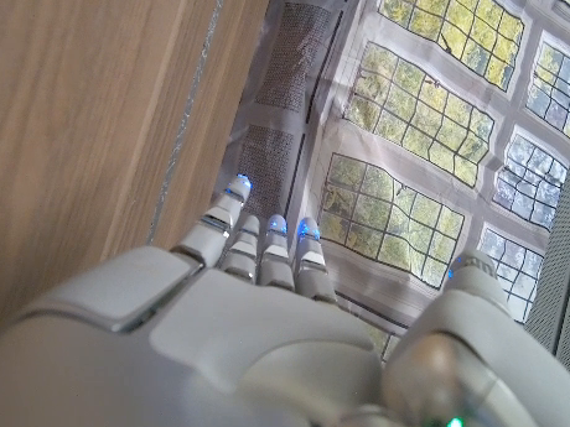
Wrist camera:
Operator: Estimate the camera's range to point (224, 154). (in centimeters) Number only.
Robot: 59.8
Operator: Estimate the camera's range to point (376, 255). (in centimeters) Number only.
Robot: 53.5
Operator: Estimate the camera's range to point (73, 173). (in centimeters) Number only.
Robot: 17.7
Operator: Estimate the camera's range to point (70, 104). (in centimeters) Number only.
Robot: 16.1
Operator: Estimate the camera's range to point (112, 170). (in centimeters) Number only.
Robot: 21.5
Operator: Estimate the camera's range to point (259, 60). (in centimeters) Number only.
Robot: 59.3
